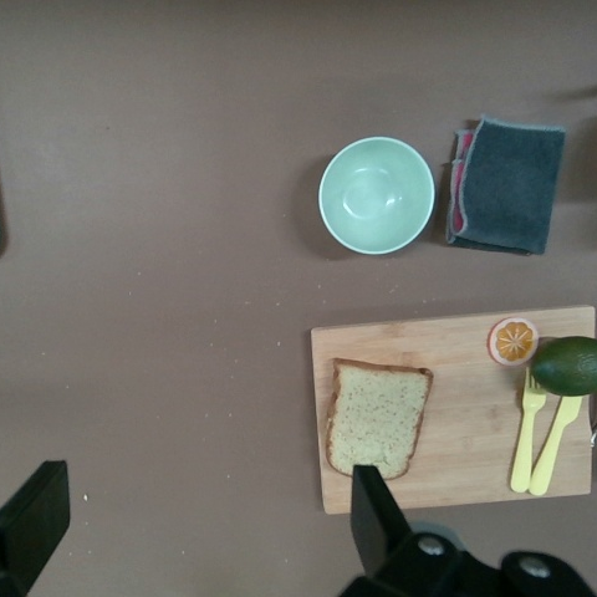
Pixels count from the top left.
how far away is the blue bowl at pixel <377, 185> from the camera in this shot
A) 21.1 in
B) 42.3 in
A
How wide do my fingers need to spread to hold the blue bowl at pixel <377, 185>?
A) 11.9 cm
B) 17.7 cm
A
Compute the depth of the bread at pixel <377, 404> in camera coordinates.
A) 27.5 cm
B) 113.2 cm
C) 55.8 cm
C
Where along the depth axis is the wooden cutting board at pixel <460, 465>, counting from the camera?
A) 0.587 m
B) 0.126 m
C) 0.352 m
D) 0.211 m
A
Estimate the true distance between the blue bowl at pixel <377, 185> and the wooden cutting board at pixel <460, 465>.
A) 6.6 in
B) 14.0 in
B
